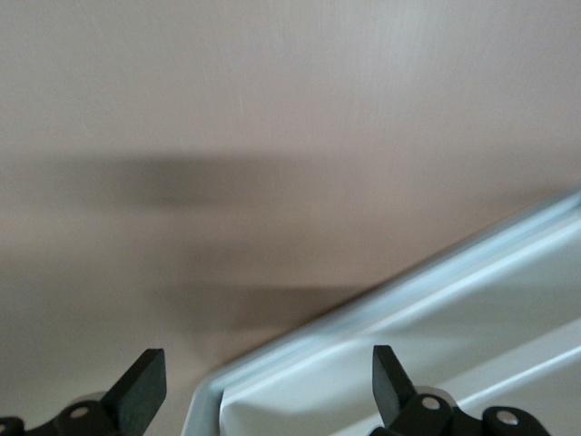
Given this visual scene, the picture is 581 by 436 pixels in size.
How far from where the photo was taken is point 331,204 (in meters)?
0.208

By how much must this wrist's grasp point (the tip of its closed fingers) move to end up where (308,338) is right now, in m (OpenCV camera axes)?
(0.020, 0.012, 0.060)

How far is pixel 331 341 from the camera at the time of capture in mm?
224

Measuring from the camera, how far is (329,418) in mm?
227

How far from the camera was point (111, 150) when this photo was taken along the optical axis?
195 millimetres

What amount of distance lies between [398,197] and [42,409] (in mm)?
298

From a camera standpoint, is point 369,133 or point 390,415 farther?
point 369,133

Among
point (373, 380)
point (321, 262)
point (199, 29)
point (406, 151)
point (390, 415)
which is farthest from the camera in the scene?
point (321, 262)

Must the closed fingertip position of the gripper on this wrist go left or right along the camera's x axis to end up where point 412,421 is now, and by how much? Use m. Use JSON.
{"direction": "right", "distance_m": 0.043}

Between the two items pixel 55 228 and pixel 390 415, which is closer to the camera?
pixel 390 415

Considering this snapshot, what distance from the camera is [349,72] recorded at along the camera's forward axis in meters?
0.183

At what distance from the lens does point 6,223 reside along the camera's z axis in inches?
8.23

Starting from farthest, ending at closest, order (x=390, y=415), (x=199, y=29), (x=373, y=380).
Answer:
(x=199, y=29), (x=373, y=380), (x=390, y=415)

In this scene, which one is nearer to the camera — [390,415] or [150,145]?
[390,415]

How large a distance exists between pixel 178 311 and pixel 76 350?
81 millimetres

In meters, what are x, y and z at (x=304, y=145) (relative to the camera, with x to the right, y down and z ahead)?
(0.006, -0.042, 0.196)

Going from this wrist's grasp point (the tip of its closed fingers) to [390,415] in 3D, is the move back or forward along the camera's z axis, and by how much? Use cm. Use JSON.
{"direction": "back", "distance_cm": 4.5}

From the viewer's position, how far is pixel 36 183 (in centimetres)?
20.1

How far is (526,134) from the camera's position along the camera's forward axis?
0.640 ft

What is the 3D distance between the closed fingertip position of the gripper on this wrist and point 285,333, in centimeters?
7.7

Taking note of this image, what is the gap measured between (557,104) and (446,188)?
2.82 inches

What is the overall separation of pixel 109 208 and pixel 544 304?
0.877 feet

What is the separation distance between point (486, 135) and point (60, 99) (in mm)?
232

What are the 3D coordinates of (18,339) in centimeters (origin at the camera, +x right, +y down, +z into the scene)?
(-18.8, 8.0, 23.9)

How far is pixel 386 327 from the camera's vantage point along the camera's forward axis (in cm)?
21.9

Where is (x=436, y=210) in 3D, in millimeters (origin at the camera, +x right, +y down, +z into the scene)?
(86, -7, 210)

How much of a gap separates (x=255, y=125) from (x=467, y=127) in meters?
0.117
